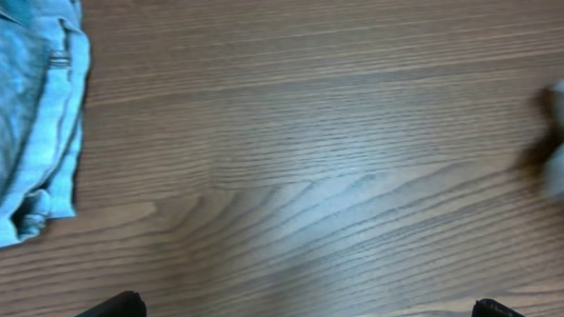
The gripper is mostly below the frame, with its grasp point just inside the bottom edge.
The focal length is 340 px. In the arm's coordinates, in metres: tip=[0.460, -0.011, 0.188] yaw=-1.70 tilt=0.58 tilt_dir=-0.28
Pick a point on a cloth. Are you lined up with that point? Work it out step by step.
Cloth: at (28, 37)
Going straight down, the gripper lands at: (286, 257)
Error right in the image ≈ -0.192 m
Error up in the image ≈ 0.162 m
Image right, in the arm's axes = (cos(yaw), sin(yaw)) = (cos(-1.70), sin(-1.70)) = (-0.129, -0.992)
Image up, in the arm's axes = (-sin(yaw), cos(yaw)) = (0.992, -0.129)
Move = error right × image right + error up × image up = -0.192 × (-0.129, -0.992) + 0.162 × (0.992, -0.129) = (0.185, 0.170) m
Goal = tip + move = (0.460, -0.011) + (0.185, 0.170) = (0.645, 0.159) m
Length of the move = √(0.185² + 0.170²) = 0.251 m
Lined up (within 0.02 m)? 0.251 ≥ 0.02, so no
